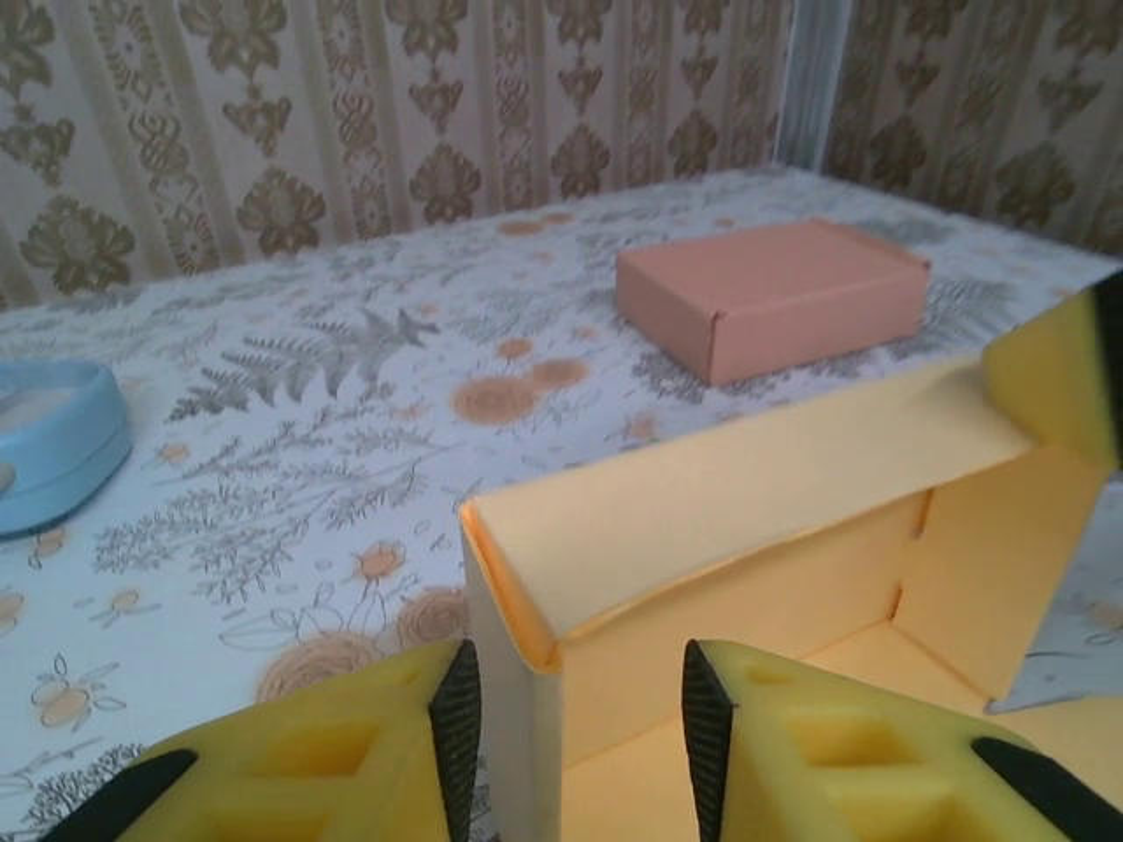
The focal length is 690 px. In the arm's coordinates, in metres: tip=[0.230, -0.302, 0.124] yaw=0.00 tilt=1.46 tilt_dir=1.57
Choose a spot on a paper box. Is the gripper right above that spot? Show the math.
Paper box: pixel (879, 534)
Spot straight below the gripper: below the image
Error right in the image ≈ 0.092 m
Error up in the image ≈ 0.096 m
Image right, in the arm's axes = (cos(yaw), sin(yaw)) = (cos(0.00), sin(0.00)) = (1.000, 0.000)
Image up, in the arm's axes = (-sin(yaw), cos(yaw)) = (0.000, 1.000)
Move = error right × image right + error up × image up = 0.092 × (1.000, 0.000) + 0.096 × (0.000, 1.000) = (0.092, 0.096) m
Target = tip + move = (0.230, -0.302) + (0.092, 0.096) = (0.322, -0.206) m
Distance to move = √(0.092² + 0.096²) = 0.133 m
Lined up (within 0.02 m)? 0.133 ≥ 0.02, so no
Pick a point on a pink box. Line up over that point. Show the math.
Pink box: pixel (755, 302)
Spot straight below the gripper: below the image
Error right in the image ≈ 0.094 m
Error up in the image ≈ 0.271 m
Image right, in the arm's axes = (cos(yaw), sin(yaw)) = (cos(0.00), sin(0.00)) = (1.000, 0.000)
Image up, in the arm's axes = (-sin(yaw), cos(yaw)) = (0.000, 1.000)
Move = error right × image right + error up × image up = 0.094 × (1.000, 0.000) + 0.271 × (0.000, 1.000) = (0.094, 0.271) m
Target = tip + move = (0.230, -0.302) + (0.094, 0.271) = (0.324, -0.031) m
Distance to move = √(0.094² + 0.271²) = 0.287 m
Already lined up (within 0.02 m)? 0.287 ≥ 0.02, so no
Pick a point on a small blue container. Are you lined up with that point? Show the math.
Small blue container: pixel (64, 420)
Spot straight below the gripper: below the image
Error right in the image ≈ -0.201 m
Error up in the image ≈ 0.164 m
Image right, in the arm's axes = (cos(yaw), sin(yaw)) = (cos(0.00), sin(0.00)) = (1.000, 0.000)
Image up, in the arm's axes = (-sin(yaw), cos(yaw)) = (0.000, 1.000)
Move = error right × image right + error up × image up = -0.201 × (1.000, 0.000) + 0.164 × (0.000, 1.000) = (-0.201, 0.164) m
Target = tip + move = (0.230, -0.302) + (-0.201, 0.164) = (0.029, -0.138) m
Distance to move = √((-0.201)² + 0.164²) = 0.259 m
Lined up (within 0.02 m)? 0.259 ≥ 0.02, so no
